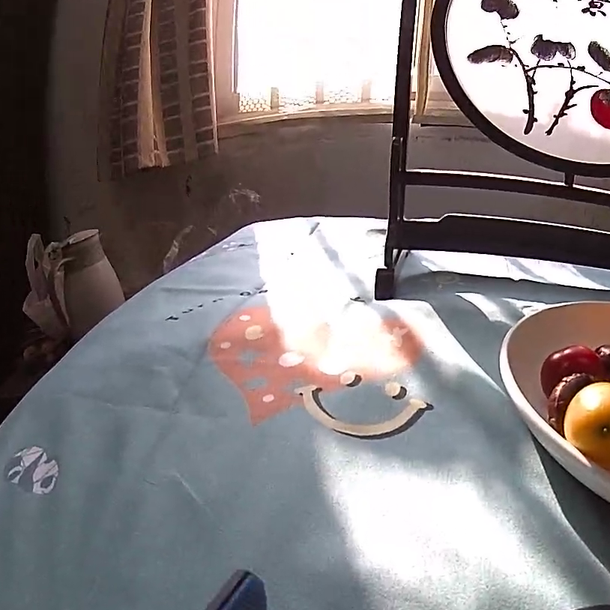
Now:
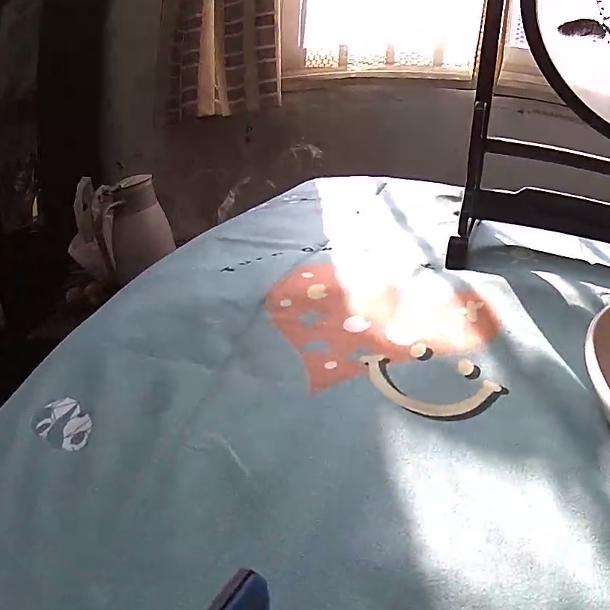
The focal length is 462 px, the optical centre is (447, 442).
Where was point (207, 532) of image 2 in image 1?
[166, 555]
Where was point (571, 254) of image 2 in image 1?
[496, 273]
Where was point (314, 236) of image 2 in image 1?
[251, 280]
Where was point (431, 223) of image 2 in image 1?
[361, 258]
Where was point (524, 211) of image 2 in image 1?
[447, 237]
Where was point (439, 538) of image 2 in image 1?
[371, 542]
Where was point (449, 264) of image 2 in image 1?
[377, 295]
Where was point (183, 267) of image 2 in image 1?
[132, 319]
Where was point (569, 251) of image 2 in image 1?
[495, 270]
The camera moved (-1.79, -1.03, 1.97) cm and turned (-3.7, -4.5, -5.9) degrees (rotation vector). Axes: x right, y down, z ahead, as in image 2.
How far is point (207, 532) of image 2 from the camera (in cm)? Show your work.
Match in image 1: (166, 555)
Lens distortion: too large to triangulate
Depth by eye ~ 17.1 cm
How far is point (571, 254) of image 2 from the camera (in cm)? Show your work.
Match in image 1: (496, 273)
Lens distortion: too large to triangulate
Depth by eye ~ 43.2 cm
